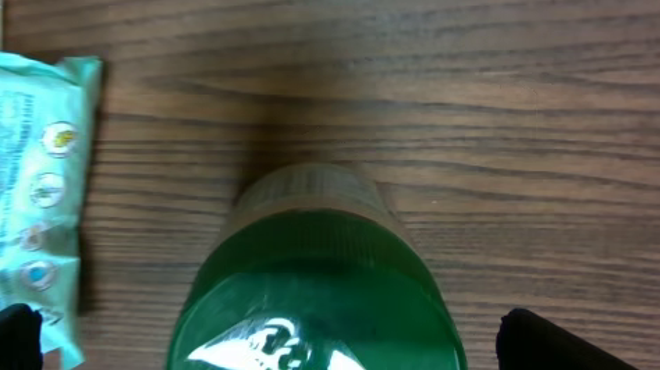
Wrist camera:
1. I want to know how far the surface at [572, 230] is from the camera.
About 183 millimetres.
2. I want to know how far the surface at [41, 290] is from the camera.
About 154 millimetres.
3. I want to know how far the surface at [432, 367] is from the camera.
About 95 millimetres.
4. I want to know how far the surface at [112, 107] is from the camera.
About 162 millimetres.
